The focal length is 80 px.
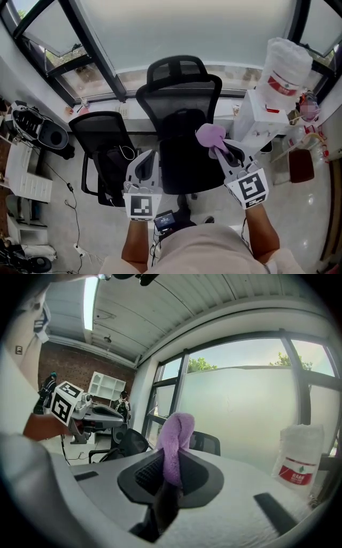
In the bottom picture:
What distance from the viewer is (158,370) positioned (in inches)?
84.17

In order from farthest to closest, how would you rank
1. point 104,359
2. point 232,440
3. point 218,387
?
point 104,359 → point 218,387 → point 232,440

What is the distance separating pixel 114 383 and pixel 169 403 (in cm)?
190.3

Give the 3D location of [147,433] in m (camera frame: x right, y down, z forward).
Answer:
(-0.674, 0.677, 2.076)

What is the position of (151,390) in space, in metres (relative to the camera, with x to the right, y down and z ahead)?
(-0.554, -0.481, 2.102)

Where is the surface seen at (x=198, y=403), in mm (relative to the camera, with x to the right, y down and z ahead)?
(394, -75, 1163)

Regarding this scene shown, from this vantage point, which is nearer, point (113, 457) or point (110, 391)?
point (113, 457)

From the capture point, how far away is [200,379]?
1201mm

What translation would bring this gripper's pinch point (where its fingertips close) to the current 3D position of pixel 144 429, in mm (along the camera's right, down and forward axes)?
(-747, 517, 1951)

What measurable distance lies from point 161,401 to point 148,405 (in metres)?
0.42

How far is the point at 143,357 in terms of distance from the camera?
7.196ft

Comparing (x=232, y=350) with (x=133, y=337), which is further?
(x=133, y=337)

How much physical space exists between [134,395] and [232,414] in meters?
2.43

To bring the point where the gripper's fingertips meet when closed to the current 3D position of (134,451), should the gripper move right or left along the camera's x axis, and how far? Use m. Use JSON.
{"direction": "left", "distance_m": 0.345}

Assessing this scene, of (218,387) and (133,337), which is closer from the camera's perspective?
(218,387)

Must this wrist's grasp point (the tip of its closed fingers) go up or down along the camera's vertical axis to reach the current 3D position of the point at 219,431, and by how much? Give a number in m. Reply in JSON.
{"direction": "down", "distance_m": 0.225}

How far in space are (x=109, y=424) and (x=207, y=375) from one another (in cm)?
129.9

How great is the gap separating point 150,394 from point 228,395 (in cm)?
177.1

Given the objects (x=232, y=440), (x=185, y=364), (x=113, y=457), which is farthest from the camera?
(x=185, y=364)

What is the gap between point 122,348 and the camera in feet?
6.48

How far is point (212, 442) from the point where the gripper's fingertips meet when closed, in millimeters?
489

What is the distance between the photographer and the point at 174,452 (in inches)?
3.75

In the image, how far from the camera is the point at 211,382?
3.493 feet

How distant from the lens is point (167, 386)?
1.79m

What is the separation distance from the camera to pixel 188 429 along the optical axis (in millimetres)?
109

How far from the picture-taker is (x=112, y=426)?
18.9 centimetres

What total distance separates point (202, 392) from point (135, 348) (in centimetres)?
242.5
